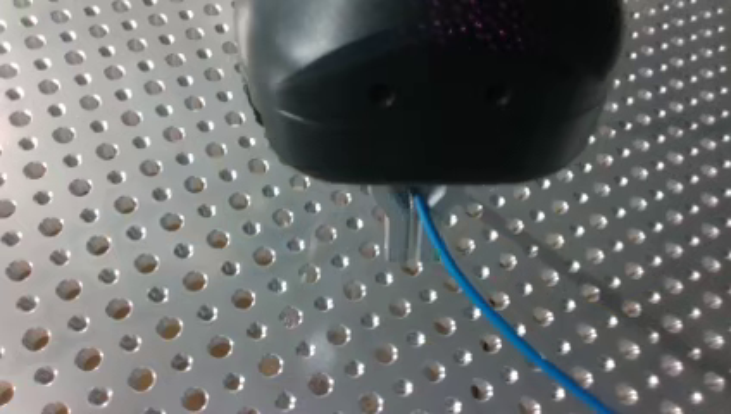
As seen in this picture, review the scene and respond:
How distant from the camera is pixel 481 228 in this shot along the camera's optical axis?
24.3 cm

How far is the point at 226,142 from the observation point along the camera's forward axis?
0.24 meters

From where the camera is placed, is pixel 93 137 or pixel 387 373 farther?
pixel 93 137

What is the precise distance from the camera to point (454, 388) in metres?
0.21

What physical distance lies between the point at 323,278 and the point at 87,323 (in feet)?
0.29

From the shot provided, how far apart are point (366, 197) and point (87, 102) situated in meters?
0.13

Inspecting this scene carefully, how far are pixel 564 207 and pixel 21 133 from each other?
24.9cm

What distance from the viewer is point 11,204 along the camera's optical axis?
210 millimetres

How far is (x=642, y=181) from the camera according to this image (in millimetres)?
275

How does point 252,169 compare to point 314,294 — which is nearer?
point 314,294

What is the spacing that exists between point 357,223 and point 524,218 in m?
0.08

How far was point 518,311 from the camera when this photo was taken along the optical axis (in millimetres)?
227

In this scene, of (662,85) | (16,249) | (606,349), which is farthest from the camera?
(662,85)

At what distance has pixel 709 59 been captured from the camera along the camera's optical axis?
1.094 ft

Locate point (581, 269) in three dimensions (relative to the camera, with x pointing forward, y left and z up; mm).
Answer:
(242, -97, -21)

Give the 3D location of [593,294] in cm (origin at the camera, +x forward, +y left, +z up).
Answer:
(23.8, -10.1, -3.2)

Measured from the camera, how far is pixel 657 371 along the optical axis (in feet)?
0.74

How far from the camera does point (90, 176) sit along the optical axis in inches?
8.67

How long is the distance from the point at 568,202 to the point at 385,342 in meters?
0.12

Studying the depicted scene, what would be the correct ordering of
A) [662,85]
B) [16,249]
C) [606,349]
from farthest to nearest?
[662,85] > [606,349] > [16,249]

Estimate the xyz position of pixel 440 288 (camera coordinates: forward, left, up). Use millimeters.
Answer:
(225, -30, -28)

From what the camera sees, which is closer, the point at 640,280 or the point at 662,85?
the point at 640,280

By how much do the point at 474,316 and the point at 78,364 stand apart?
6.01 inches
